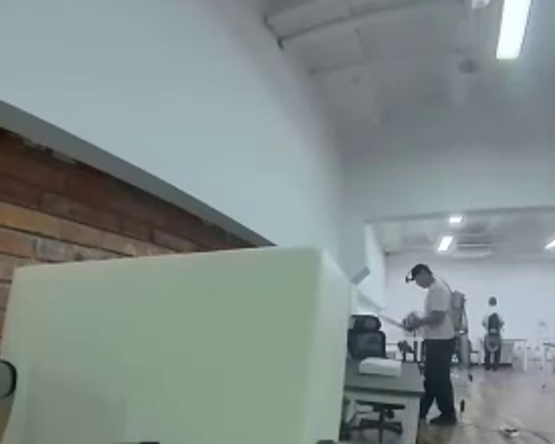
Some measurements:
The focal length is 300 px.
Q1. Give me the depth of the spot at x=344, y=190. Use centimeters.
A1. 316.4

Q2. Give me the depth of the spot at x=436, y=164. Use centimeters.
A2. 288.2

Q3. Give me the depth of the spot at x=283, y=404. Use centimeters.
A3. 8.0

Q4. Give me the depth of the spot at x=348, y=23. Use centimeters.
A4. 178.6

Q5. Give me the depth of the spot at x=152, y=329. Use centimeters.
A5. 9.2

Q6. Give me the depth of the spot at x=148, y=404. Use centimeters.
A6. 8.4

